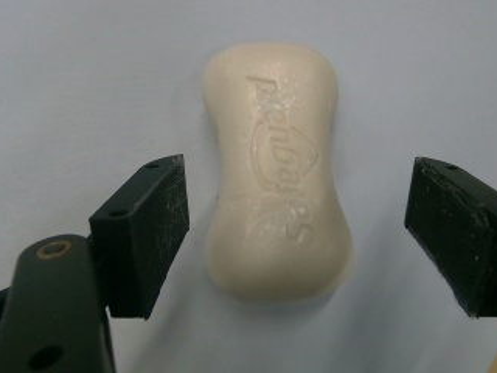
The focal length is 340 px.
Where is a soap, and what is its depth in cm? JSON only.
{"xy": [280, 255], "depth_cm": 10.7}
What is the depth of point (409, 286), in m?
0.14
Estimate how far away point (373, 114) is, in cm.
15.3
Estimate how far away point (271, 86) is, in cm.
11.6
